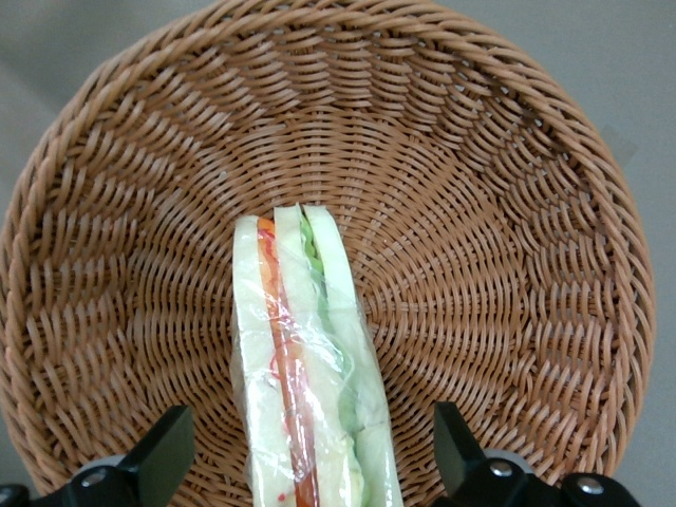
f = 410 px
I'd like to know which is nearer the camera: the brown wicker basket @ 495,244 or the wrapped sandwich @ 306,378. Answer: It's the wrapped sandwich.
